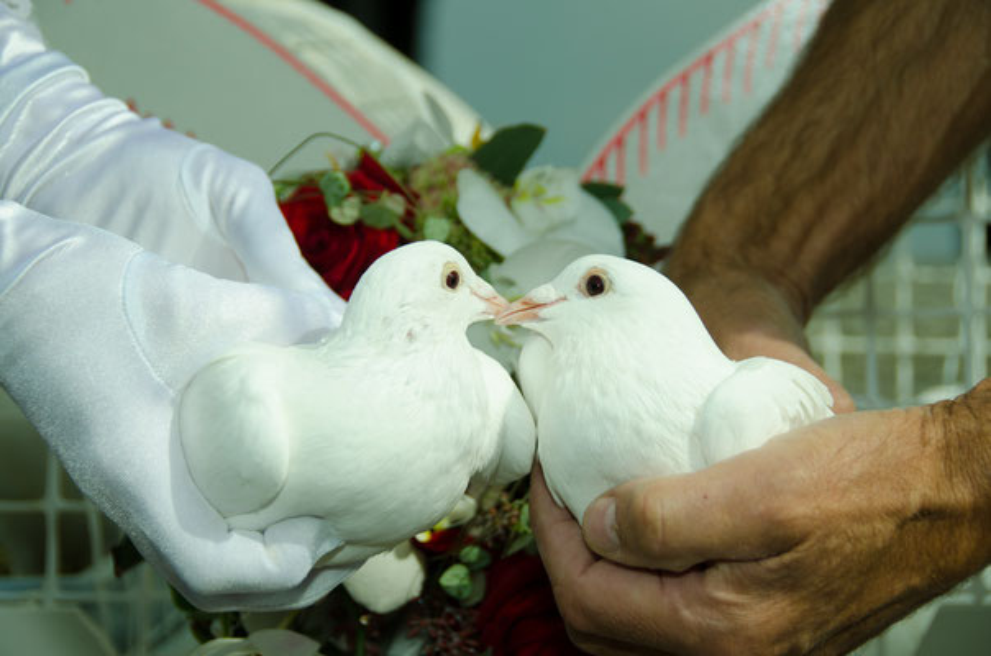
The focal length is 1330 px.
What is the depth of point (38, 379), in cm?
46.4
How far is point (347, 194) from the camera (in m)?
0.614
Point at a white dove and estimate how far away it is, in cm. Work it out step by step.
Pixel: (363, 412)
Endpoints: (199, 487), (504, 304)
Apparent size = sqrt((504 - 199)**2 + (487 - 304)**2) = 356 px
True size ~ 12.5 cm
Distance = focal length * true size / apparent size = 1330 * 12.5 / 356 = 46.7 cm
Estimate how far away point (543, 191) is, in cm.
63.5
